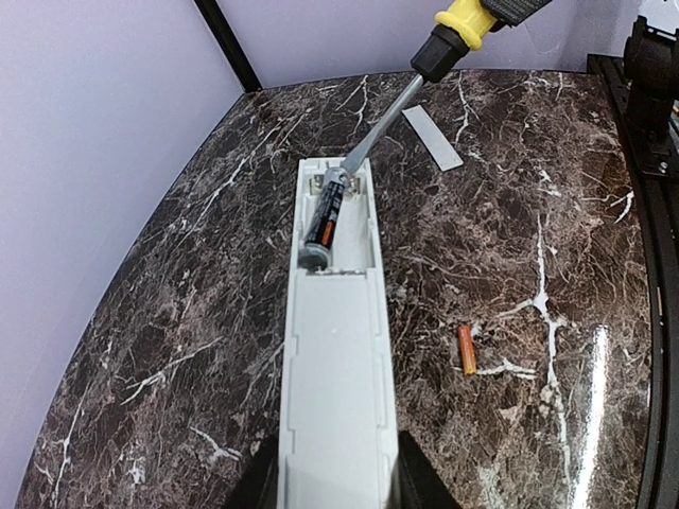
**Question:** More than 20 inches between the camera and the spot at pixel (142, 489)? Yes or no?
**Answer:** no

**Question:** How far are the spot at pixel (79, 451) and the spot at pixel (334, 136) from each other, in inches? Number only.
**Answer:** 22.8

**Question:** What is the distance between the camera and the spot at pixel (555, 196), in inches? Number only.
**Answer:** 13.4

